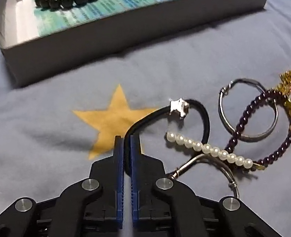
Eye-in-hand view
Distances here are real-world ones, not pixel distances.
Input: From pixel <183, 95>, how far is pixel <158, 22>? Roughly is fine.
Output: As the crow flies, pixel <183, 95> to pixel <158, 22> is 63 mm.
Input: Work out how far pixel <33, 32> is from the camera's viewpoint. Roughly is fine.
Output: Looking through the camera, pixel <33, 32> is about 177 mm away.
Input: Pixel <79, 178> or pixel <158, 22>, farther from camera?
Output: Given pixel <79, 178> and pixel <158, 22>, the farther one from the lens is pixel <158, 22>.
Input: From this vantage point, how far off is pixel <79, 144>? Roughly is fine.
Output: The scene depth at pixel <79, 144> is 120 mm.
